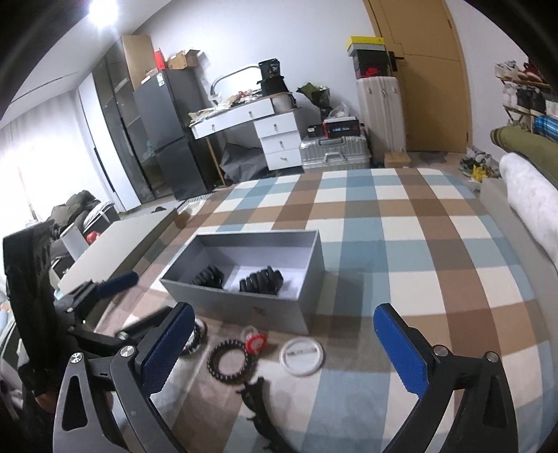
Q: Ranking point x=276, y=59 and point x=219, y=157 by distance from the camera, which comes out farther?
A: Point x=219, y=157
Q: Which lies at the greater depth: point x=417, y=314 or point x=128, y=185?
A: Point x=128, y=185
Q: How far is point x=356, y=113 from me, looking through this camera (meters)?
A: 1.62 meters
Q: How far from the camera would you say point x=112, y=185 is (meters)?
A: 2.37 meters
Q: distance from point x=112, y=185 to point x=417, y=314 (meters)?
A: 3.62 meters
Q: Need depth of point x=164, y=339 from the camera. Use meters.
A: 0.07 meters
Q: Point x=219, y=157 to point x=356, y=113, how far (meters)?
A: 1.42 meters
